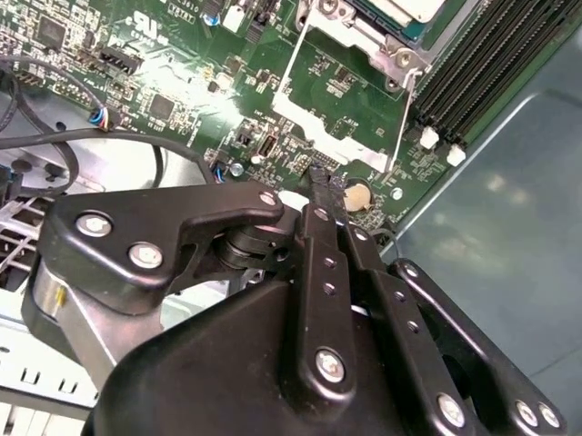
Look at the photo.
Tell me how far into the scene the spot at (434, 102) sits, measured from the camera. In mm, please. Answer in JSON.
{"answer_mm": 195}
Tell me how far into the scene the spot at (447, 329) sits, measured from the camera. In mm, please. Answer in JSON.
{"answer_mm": 103}
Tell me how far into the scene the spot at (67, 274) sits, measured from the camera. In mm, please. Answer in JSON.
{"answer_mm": 68}
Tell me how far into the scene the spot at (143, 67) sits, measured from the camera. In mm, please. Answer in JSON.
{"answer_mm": 182}
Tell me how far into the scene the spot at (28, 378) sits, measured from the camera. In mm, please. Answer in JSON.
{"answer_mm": 187}
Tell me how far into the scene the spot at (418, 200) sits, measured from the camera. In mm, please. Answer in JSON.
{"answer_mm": 233}
